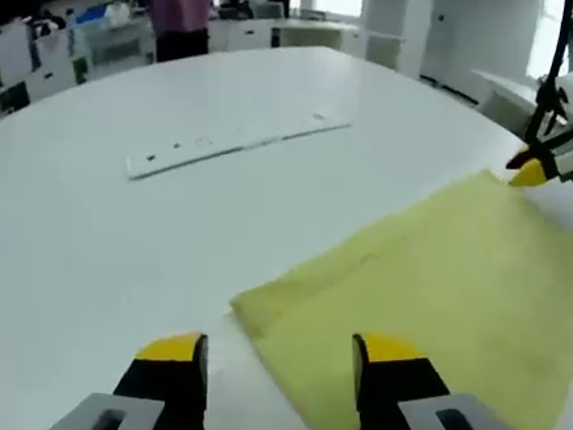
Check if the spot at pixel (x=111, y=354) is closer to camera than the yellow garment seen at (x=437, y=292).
yes
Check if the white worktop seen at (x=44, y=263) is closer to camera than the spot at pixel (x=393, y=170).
yes
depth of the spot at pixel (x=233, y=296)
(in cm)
about 17.0 centimetres
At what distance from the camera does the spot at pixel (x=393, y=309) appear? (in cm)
about 16.3 centimetres
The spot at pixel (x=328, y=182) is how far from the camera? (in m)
about 0.267 metres
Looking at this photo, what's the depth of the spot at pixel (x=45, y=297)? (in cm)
about 14.4 centimetres
